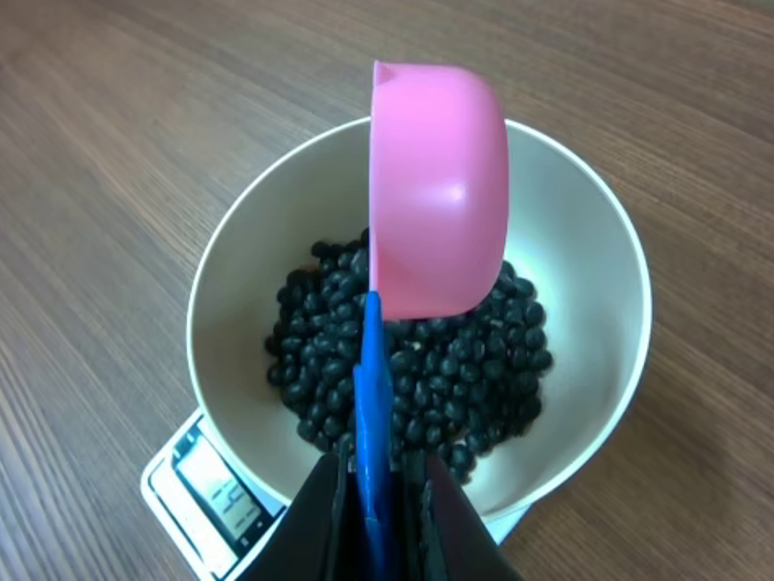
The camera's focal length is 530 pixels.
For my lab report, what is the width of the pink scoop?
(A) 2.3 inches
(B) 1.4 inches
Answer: B
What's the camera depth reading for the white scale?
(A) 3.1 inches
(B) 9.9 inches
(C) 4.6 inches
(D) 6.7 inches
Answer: B
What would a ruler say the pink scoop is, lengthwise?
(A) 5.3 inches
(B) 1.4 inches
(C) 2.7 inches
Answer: C
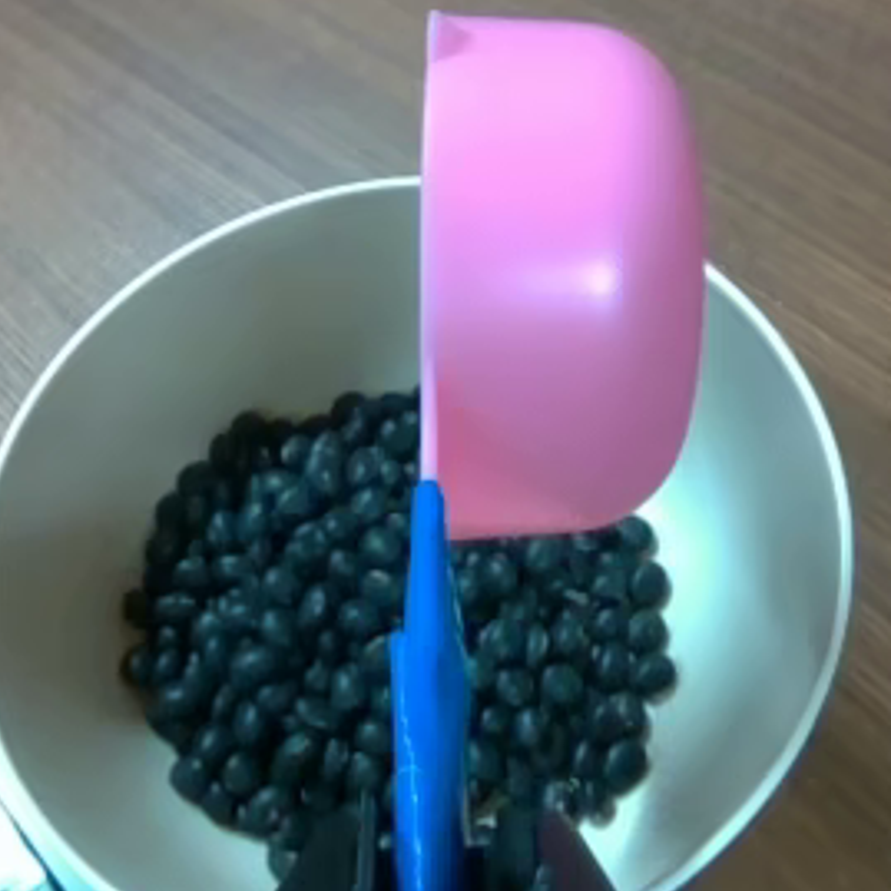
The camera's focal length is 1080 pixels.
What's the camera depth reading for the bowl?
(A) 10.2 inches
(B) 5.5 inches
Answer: A
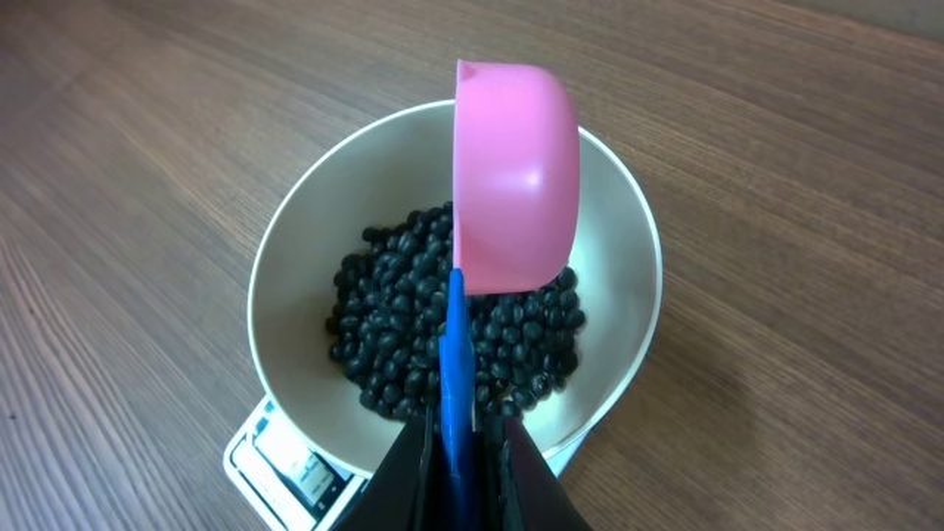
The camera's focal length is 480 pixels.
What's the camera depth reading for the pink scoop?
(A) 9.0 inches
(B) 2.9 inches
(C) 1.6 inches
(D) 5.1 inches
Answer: D
